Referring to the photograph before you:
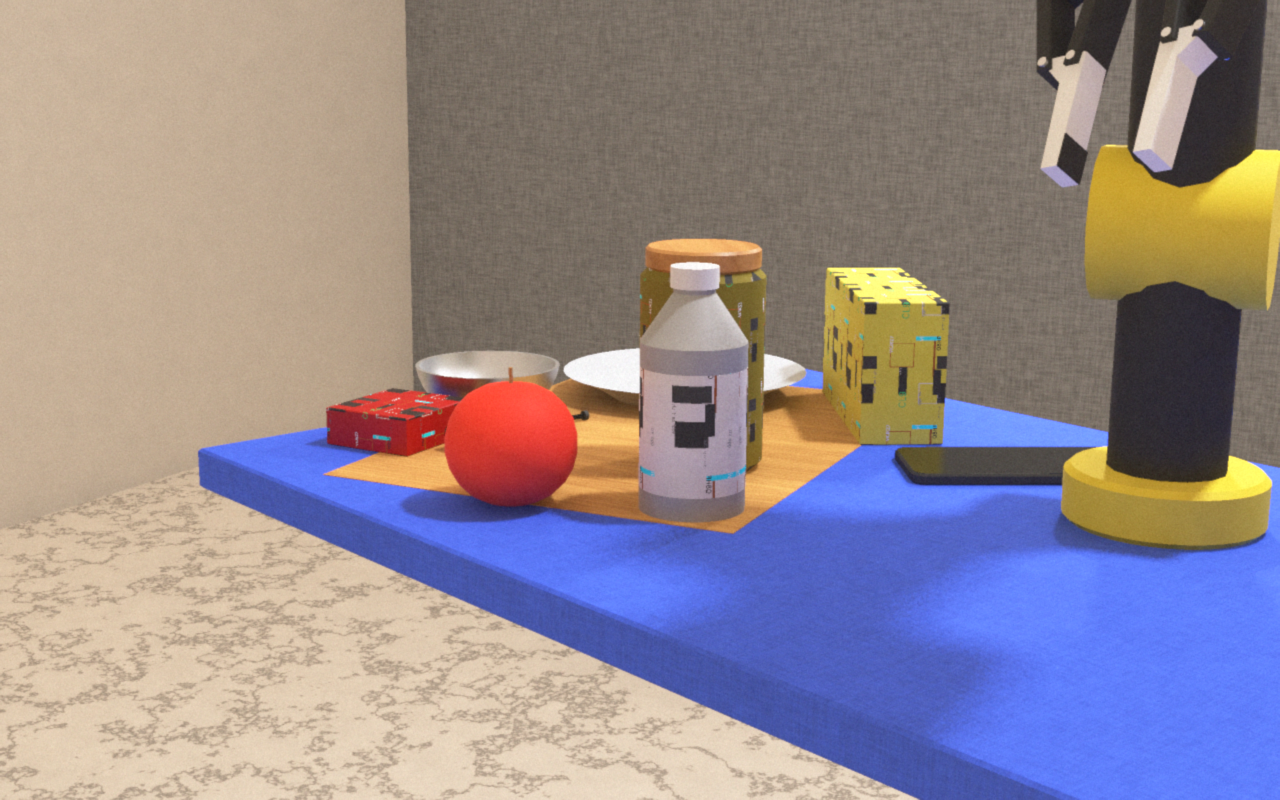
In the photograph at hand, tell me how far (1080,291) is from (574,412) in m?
3.48

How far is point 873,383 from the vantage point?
3.979 ft

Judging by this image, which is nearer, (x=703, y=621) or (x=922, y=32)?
(x=703, y=621)

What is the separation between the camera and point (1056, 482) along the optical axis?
44.01 inches

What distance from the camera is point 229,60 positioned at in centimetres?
470.9

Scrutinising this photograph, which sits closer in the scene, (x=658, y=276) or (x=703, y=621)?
(x=703, y=621)

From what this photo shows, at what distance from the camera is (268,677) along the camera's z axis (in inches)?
127.16

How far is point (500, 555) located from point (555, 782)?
191.0 cm

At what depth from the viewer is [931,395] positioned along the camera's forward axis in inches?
47.90

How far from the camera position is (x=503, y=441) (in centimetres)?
101.7

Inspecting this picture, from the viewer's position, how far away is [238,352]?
487.5 cm

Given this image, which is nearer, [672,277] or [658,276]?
[672,277]

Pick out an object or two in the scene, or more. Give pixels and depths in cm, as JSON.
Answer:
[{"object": "phone", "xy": [985, 465], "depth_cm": 113.7}, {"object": "box", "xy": [885, 355], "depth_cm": 120.9}]

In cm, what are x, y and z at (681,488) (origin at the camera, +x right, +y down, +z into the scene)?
(2.5, 5.4, 102.3)

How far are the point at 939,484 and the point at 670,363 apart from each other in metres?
0.23

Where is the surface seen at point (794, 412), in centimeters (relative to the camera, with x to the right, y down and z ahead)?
(12.3, 1.0, 132.6)

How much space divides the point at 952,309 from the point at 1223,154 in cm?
382.0

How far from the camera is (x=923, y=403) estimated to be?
1.22 metres
